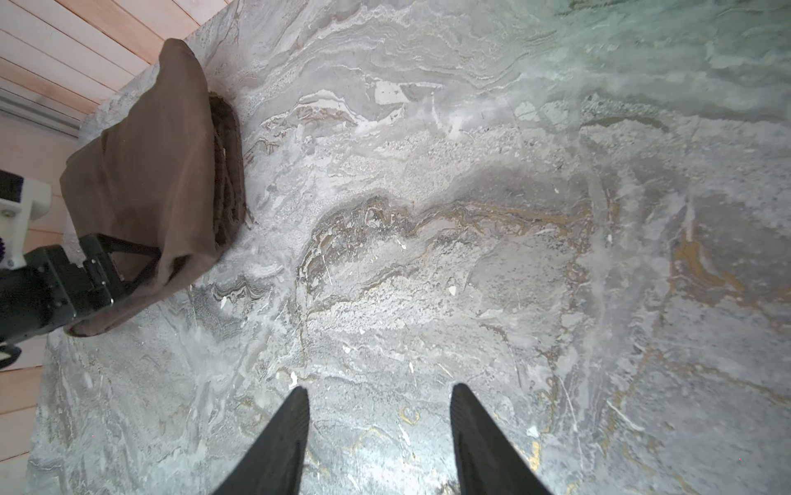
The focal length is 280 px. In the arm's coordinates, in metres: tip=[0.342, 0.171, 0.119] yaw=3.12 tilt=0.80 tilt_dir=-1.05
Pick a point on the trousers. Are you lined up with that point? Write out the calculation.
Trousers: at (149, 163)
Where the gripper would land if lowered straight down: (447, 352)
Offset right in the image ≈ -0.352 m
Offset up in the image ≈ 0.191 m
Image right, in the arm's axes = (cos(yaw), sin(yaw)) = (cos(3.12), sin(3.12)) = (-1.000, 0.022)
Image up, in the arm's axes = (-sin(yaw), cos(yaw)) = (-0.022, -1.000)
Move = offset right · image right + offset up · image up = -0.352 · (-1.000, 0.022) + 0.191 · (-0.022, -1.000) = (0.348, -0.199) m
New position = tip + move = (0.342, 0.171) + (0.348, -0.199) = (0.690, -0.028) m
Length of the move = √(0.348² + (-0.199)²) = 0.401 m
Lined up (within 0.02 m)? 0.401 ≥ 0.02, so no
